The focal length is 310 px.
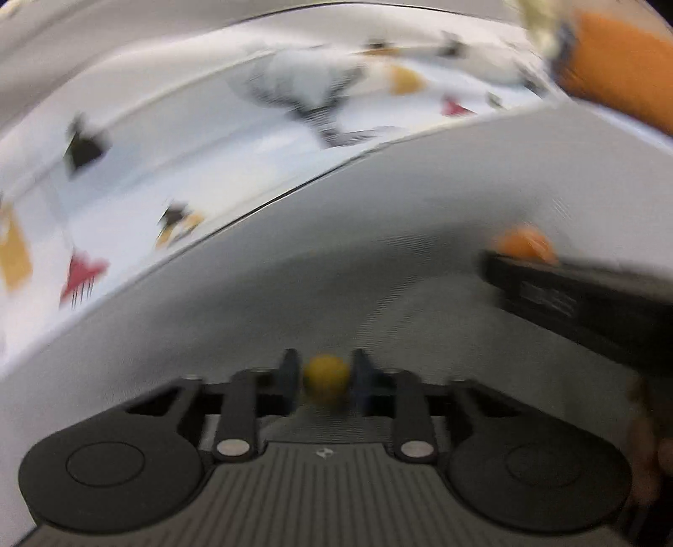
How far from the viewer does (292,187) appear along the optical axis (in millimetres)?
315

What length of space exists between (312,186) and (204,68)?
0.210m

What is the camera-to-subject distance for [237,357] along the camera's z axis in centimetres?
16.8

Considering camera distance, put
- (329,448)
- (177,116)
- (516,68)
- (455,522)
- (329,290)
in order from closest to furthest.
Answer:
(455,522)
(329,448)
(329,290)
(177,116)
(516,68)

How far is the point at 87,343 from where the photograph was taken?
203 mm

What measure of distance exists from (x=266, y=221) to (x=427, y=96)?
37.0cm

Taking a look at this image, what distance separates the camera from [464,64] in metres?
0.454

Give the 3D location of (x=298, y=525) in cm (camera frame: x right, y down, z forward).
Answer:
(-0.5, 4.0, 4.0)

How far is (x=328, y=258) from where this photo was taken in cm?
21.4

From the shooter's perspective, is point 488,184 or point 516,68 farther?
point 516,68

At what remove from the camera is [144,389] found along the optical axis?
16.2cm

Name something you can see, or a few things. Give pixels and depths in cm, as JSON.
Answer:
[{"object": "small yellow fruit", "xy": [326, 378], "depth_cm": 12.7}, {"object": "orange fruit", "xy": [522, 244], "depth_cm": 14.6}]

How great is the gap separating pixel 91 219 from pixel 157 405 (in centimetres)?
34.1

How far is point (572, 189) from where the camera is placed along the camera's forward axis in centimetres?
22.0

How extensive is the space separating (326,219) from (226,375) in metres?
0.148

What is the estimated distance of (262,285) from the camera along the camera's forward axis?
209mm

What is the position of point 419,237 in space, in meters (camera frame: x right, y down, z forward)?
(0.064, -0.030, 0.210)

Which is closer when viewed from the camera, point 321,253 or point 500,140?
point 321,253
